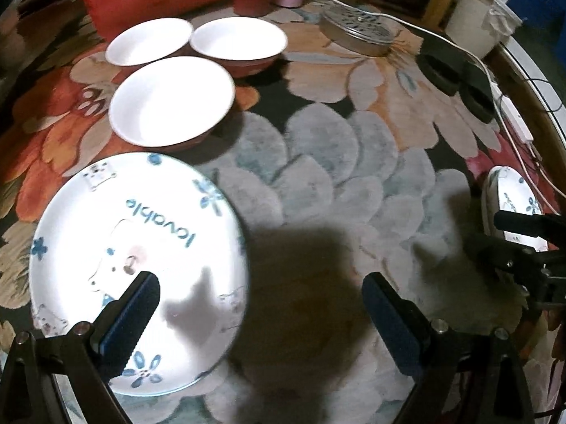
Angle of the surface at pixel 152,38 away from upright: 50 deg
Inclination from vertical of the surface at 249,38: 49 deg
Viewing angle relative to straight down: 23 deg
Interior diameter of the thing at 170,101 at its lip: 10 cm
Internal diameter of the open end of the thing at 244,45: 10 cm
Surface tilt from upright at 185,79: 41 deg
